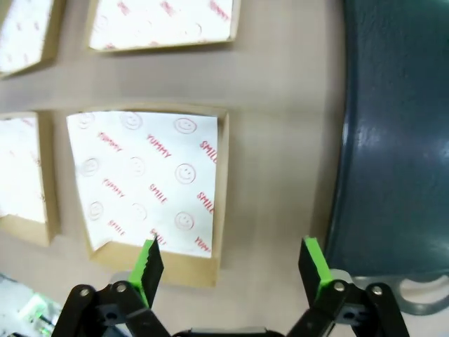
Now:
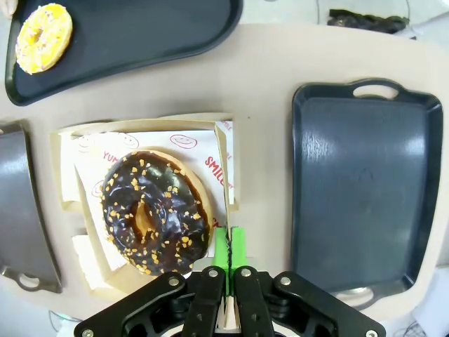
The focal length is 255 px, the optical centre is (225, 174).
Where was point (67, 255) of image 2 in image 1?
out of view
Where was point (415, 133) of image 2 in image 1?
out of view
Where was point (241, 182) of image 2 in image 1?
[245, 10]
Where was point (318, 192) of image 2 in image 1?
[388, 50]
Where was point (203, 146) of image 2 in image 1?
moved
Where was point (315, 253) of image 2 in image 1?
[381, 182]
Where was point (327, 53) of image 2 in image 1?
out of view
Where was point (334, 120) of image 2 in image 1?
out of view
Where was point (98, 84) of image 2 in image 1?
out of view
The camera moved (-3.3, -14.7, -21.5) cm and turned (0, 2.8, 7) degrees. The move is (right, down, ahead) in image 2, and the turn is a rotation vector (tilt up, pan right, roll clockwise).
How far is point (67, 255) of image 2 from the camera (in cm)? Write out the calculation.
In image 1: out of view, so can't triangulate
Estimated depth ≈ 45.4 cm
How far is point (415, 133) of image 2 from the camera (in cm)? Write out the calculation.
In image 1: out of view, so can't triangulate
Estimated depth ≈ 35.3 cm
